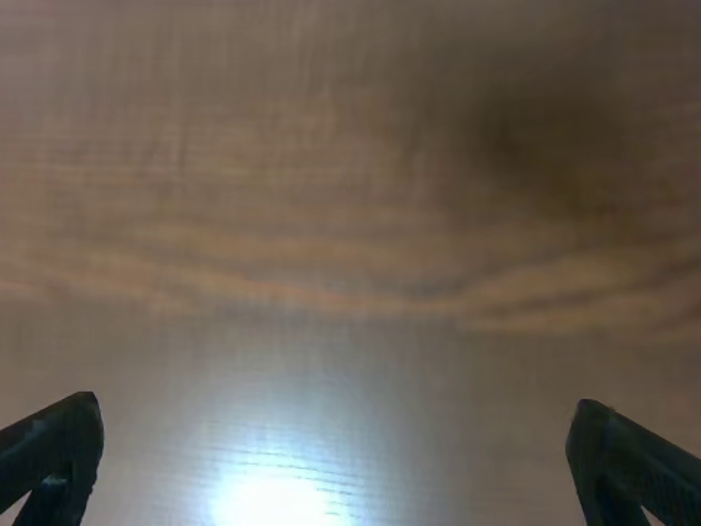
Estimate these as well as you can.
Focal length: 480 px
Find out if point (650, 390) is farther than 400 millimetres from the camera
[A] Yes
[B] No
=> [B]
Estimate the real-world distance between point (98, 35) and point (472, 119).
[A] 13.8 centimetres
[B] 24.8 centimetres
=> [B]
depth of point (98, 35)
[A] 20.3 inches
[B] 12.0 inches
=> [B]
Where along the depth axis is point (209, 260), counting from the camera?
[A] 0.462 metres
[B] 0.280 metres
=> [B]
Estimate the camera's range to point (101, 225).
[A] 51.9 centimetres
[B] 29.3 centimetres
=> [B]
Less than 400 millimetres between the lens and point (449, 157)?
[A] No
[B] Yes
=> [B]
